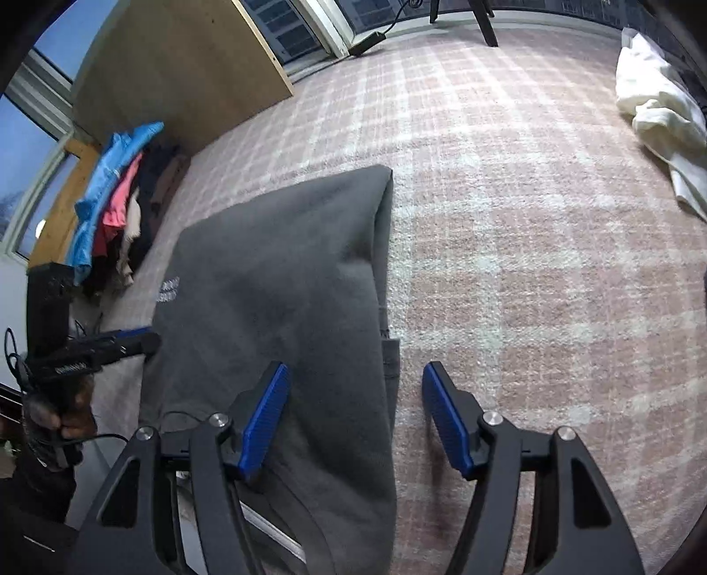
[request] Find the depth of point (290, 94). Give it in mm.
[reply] 335 millimeters.
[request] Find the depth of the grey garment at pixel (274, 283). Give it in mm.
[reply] 148 millimeters.
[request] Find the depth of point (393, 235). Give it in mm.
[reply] 148 millimeters.
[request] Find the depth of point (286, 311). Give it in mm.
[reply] 140 millimeters.
